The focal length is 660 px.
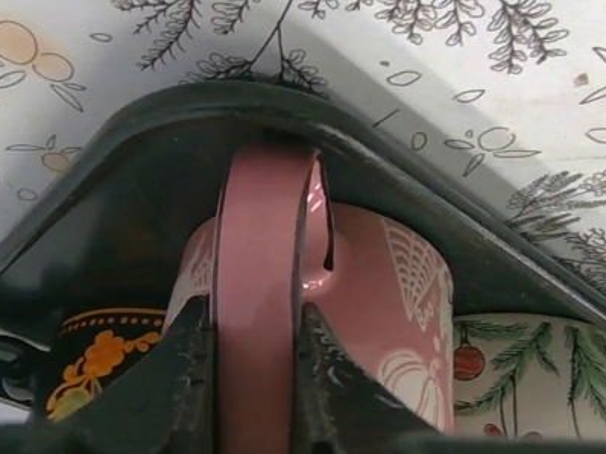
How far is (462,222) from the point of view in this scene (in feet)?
0.473

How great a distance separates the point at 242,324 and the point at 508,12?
0.078 m

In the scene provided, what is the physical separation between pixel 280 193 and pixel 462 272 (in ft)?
0.331

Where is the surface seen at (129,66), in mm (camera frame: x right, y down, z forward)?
(-40, -37, 147)

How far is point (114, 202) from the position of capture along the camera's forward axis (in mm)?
179

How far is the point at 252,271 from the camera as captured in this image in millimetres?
113

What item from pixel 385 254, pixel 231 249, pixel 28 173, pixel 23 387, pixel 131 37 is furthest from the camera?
pixel 28 173

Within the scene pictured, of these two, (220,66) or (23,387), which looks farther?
(220,66)

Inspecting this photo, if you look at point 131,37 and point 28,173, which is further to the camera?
point 28,173

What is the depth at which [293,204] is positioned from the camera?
0.384ft

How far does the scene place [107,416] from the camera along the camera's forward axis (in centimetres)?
8.0

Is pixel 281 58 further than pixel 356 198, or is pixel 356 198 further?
pixel 356 198

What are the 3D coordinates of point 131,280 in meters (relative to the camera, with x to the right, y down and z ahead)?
(-0.058, 0.018, 0.217)

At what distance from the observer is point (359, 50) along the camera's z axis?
5.43 inches

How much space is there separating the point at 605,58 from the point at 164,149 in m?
0.099

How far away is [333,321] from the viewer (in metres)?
0.143

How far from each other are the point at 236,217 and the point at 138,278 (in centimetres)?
11.3

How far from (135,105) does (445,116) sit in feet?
0.229

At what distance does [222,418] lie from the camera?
0.358ft

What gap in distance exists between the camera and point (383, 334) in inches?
5.72

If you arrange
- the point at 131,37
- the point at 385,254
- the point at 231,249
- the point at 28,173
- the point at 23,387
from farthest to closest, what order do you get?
the point at 28,173 → the point at 385,254 → the point at 131,37 → the point at 231,249 → the point at 23,387

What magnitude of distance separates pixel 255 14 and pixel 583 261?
0.124 metres

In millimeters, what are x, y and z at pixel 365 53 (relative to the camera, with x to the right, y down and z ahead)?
(13, -36, 138)
